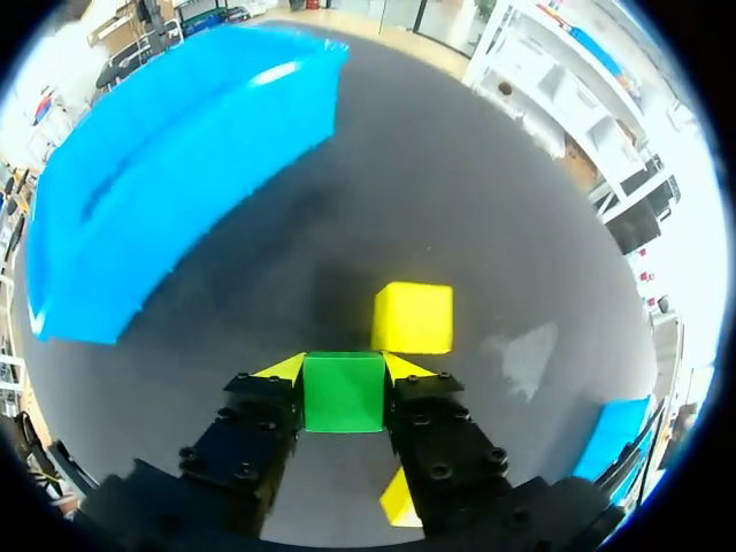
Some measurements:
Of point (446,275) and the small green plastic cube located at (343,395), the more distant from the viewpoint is point (446,275).
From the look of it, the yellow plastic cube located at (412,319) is 0.097 meters from the camera.
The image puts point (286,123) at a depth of 0.114 meters.
